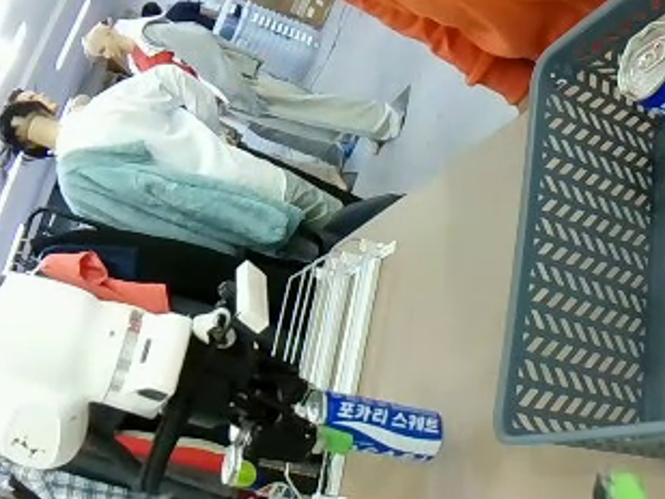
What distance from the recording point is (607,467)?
21.35 inches

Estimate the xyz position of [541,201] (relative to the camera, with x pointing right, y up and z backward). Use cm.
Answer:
(14.3, 3.3, -52.1)

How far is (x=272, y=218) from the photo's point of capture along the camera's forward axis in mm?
1756

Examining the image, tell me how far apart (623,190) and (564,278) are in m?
0.104

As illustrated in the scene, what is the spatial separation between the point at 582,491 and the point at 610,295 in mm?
158

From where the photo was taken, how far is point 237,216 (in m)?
1.738

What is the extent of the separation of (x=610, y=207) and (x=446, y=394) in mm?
331

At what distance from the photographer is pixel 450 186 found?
3.186ft

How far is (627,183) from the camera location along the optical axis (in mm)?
567

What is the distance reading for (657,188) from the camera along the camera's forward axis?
581mm

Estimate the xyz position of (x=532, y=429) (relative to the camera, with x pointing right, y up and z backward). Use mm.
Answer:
(128, -117, -483)

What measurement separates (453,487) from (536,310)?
0.309 metres

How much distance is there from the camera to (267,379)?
2.349ft

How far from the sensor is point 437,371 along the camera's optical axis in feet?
2.756

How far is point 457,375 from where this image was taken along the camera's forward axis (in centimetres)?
80.4

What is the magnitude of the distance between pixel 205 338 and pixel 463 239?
1.128 ft

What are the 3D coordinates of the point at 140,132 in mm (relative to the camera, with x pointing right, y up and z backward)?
(-426, 257, -1680)

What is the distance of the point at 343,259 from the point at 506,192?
1.480 feet
